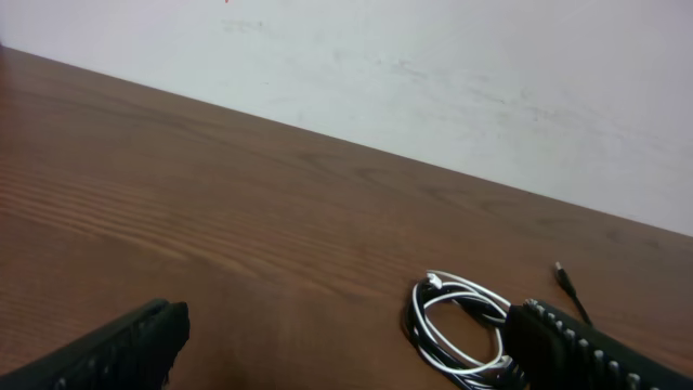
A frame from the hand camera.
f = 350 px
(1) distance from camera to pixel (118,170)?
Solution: Close to 37.9 centimetres.
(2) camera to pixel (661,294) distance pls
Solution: 47.3 centimetres.
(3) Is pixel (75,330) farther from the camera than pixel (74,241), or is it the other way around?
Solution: Farther: pixel (74,241)
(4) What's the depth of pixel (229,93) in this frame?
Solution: 57.6 centimetres, roughly.
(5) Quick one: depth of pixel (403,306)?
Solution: The depth is 33.0 centimetres.
